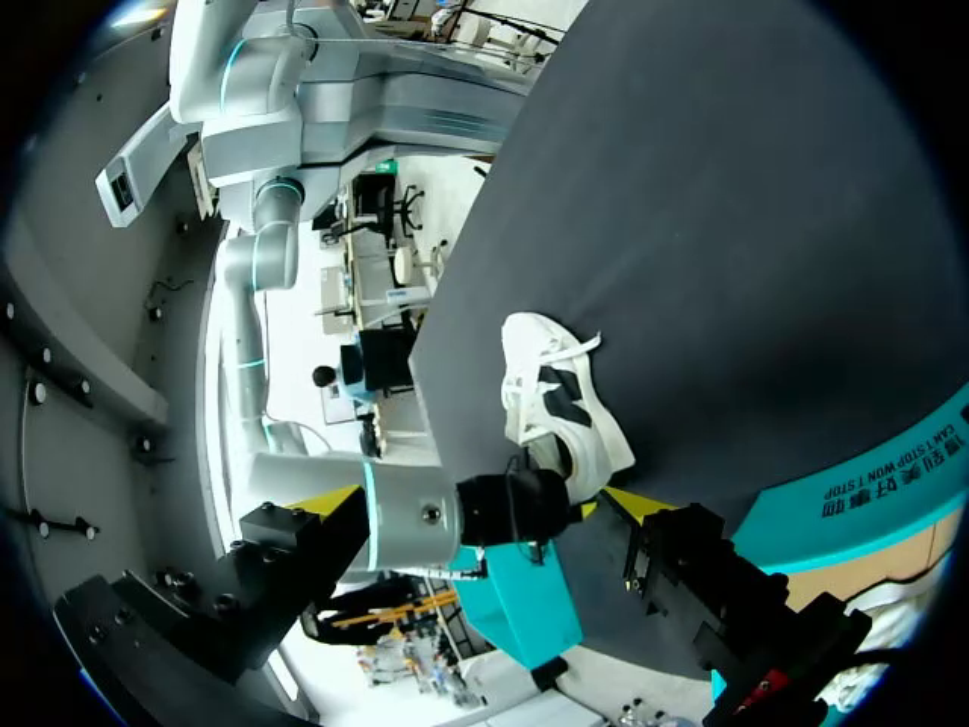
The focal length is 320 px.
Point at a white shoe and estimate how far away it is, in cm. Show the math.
Position in the image: (550, 400)
Opposite edges: (506, 419), (595, 394)
Span in pixels = sqrt((595 - 506)**2 + (419 - 394)**2) = 92 px
True span ~ 12.2 cm
Depth = focal length * true span / span in pixels = 320 * 12.2 / 92 = 42.4 cm
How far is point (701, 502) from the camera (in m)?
0.274
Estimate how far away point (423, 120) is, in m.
0.615
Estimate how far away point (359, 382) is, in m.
2.208
